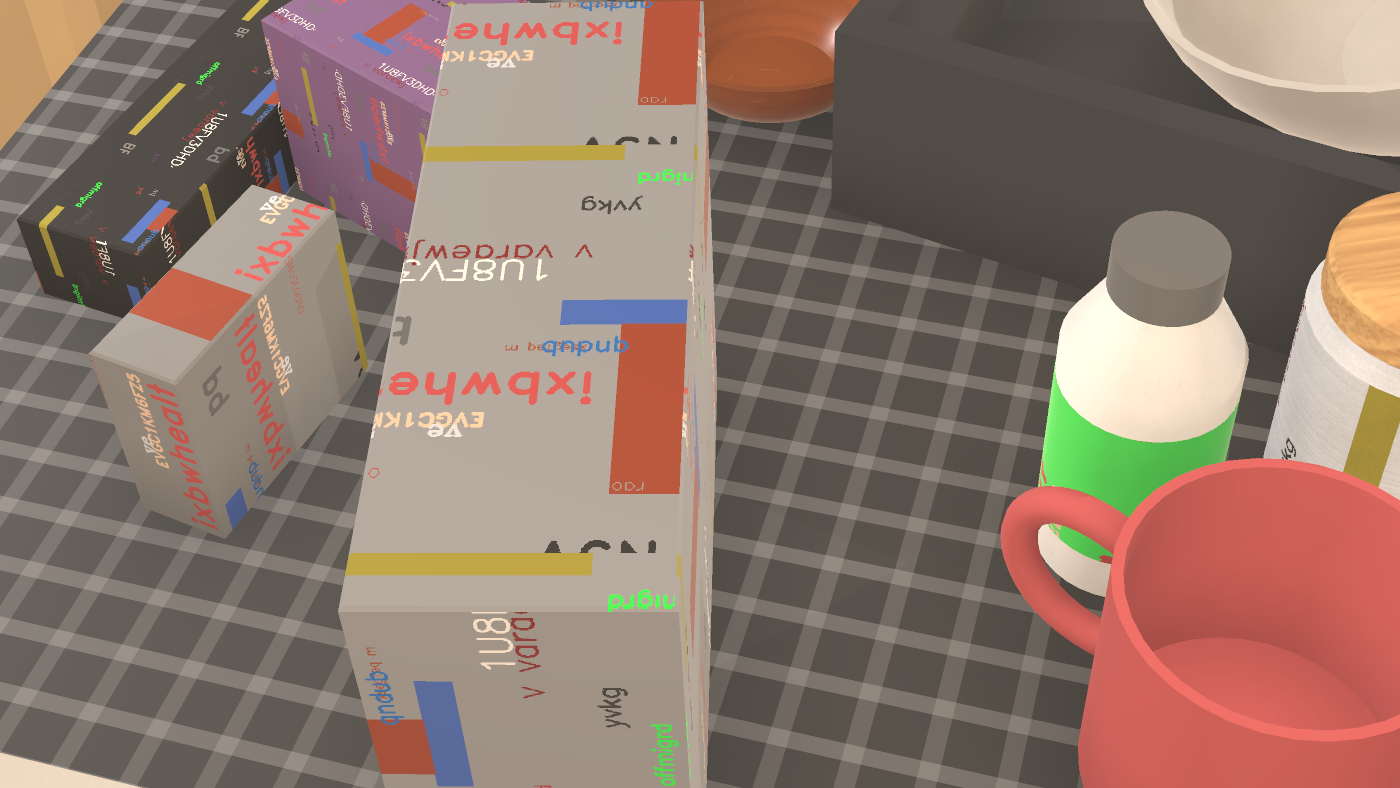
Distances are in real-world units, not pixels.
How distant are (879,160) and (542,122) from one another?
0.652 ft

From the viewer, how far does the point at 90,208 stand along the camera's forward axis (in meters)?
0.652

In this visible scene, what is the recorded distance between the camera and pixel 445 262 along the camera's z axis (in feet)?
1.510

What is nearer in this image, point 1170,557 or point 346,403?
point 1170,557

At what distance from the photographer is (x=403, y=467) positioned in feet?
1.368

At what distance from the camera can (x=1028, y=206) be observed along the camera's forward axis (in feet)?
2.127

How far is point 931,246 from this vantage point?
0.678m

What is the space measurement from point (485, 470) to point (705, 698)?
5.35 inches

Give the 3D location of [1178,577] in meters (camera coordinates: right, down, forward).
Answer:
(0.128, 0.049, 0.532)

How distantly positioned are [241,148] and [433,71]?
8.4cm

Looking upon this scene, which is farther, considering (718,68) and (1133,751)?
(718,68)

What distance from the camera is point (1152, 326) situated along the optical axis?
1.669 ft

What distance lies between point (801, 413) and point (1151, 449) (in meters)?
0.134

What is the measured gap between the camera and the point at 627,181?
1.569 feet

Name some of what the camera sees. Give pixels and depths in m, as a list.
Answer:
- mug (1235, 625): 0.552 m
- box (547, 416): 0.426 m

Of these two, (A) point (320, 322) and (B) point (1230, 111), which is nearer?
(A) point (320, 322)

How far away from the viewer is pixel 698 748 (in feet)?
1.575

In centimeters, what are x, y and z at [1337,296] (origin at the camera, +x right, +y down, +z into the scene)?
(16.9, -2.6, 52.8)
